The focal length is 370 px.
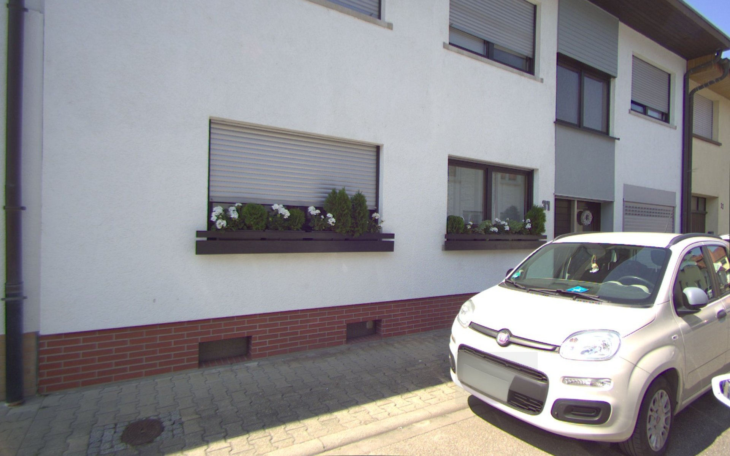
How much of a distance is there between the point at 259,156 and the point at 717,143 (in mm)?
13892

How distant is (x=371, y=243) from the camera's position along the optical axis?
4.94 m

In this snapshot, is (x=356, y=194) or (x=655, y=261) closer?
(x=655, y=261)

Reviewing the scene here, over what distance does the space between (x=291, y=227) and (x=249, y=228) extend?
0.49 metres

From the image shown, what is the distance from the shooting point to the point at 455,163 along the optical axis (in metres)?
5.93

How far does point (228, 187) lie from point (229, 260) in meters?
0.78

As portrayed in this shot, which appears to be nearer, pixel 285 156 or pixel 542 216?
pixel 285 156

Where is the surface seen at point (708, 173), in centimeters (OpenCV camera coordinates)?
(1003, -162, 1103)

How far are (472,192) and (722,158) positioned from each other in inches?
412

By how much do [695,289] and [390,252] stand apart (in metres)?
3.14

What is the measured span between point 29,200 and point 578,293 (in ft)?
15.3

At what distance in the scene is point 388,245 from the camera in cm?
503

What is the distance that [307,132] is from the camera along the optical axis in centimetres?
454

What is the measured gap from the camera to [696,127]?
10909mm

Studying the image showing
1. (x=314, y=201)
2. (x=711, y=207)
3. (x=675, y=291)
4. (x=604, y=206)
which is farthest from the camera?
(x=711, y=207)

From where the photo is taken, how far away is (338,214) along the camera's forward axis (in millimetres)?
4584

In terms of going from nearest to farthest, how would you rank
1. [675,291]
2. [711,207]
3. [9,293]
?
1. [675,291]
2. [9,293]
3. [711,207]

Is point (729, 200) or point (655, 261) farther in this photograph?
point (729, 200)

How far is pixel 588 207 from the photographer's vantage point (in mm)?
8223

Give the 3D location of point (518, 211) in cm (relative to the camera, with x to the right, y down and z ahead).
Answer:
(289, -36, 720)

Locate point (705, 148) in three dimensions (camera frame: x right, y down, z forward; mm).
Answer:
(9792, -2305, 10865)

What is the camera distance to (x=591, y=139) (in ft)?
25.0

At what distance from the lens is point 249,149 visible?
13.9ft
